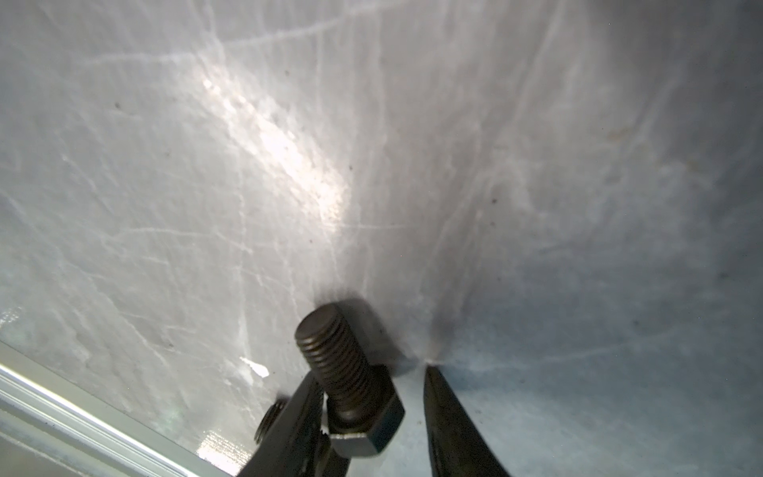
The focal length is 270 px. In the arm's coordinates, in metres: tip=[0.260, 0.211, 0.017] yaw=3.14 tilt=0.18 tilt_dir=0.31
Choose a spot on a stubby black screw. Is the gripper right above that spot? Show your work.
Stubby black screw: at (347, 372)
Where the gripper would land: (370, 384)
Error right in the picture ≈ -0.005 m
Error up in the picture ≈ 0.019 m
Picture right, in the arm's axes = (cos(yaw), sin(yaw)) = (cos(3.14), sin(3.14)) = (-1.000, 0.002)
Picture up, in the arm's axes = (-sin(yaw), cos(yaw)) = (-0.002, -1.000)
Move = error right × picture right + error up × picture up = -0.005 × (-1.000, 0.002) + 0.019 × (-0.002, -1.000) = (0.005, -0.019) m
Target = tip + move = (0.260, 0.211) + (0.005, -0.019) = (0.265, 0.192) m
Distance to move = √(0.005² + (-0.019)²) = 0.01965 m
Lined up (within 0.02 m)? 0.01965 < 0.02, so yes
